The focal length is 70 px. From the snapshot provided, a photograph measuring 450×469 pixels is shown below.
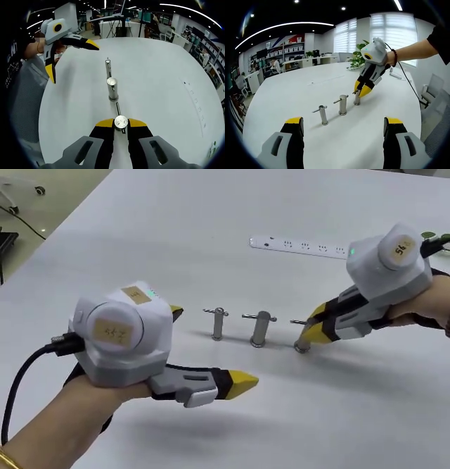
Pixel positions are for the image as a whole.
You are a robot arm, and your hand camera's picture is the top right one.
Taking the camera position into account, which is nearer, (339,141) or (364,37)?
(339,141)

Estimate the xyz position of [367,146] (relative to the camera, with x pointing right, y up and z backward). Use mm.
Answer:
(60, -142, -123)

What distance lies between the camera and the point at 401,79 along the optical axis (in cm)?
60.5

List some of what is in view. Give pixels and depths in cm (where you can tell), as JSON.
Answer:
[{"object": "green potted plant", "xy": [358, 58], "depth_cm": 78.1}, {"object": "grey office chair", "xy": [432, 89]}]

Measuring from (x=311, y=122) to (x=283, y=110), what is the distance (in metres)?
0.135

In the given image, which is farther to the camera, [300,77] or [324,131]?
[300,77]

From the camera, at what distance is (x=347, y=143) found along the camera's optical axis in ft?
0.446

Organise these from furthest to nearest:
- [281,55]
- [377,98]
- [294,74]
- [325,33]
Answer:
[325,33]
[281,55]
[294,74]
[377,98]

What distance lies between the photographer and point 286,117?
180 millimetres

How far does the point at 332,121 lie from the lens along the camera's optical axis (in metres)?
0.197

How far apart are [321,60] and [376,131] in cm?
415.9

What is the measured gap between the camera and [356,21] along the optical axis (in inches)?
94.39

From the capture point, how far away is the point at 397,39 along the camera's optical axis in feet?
4.938

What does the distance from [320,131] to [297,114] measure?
10.5 centimetres

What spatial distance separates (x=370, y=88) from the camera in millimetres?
226

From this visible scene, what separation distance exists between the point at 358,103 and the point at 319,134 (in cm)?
17.3

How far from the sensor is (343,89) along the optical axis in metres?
0.375

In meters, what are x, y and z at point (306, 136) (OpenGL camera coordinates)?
(-0.091, -0.129, -0.142)
